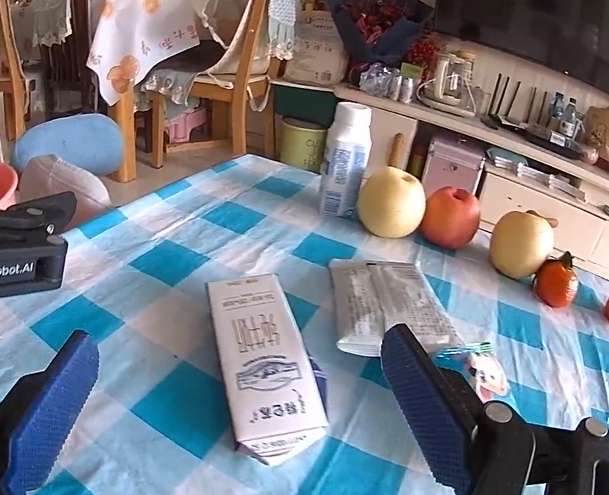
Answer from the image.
The real-world distance between the point at column 457, row 234 and the point at column 258, row 145 is approximately 156.6cm.
Seen from the camera, the point at column 258, row 145 lies at a depth of 186.4cm.
Checking the point at column 2, row 226 against the point at column 345, row 406, the farther from the camera turns out to be the point at column 345, row 406.
Checking the point at column 127, row 253 against the point at column 417, row 335, the farther from the camera turns out to be the point at column 127, row 253.
The distance from the point at column 417, row 335 to the point at column 262, row 251 is 18.1cm.
Going straight from the point at column 345, row 406 to the point at column 2, row 226 covers 22.4cm.
